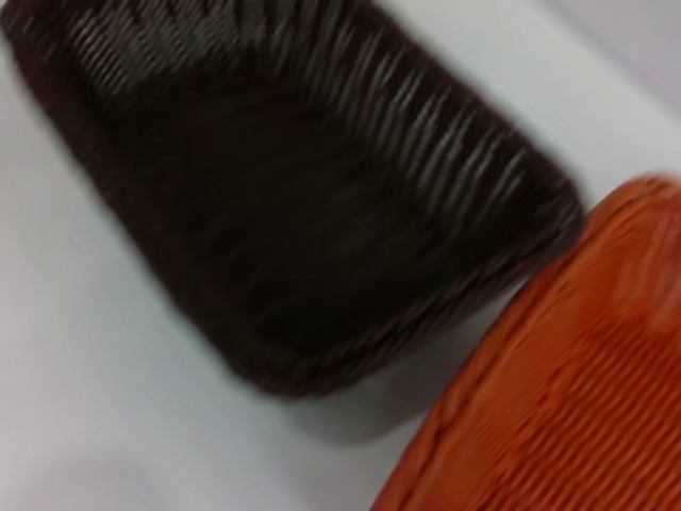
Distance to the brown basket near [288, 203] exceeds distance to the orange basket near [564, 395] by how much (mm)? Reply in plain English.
57mm more distance.
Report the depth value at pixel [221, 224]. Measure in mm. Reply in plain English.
Its depth is about 382mm.
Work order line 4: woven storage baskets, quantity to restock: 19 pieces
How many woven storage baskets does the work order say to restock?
The work order says to restock 19 pieces.
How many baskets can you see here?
There are two baskets.
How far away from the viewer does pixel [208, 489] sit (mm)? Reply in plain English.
Maybe 310mm.
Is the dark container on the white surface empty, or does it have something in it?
It looks empty
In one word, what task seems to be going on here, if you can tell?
Unclear
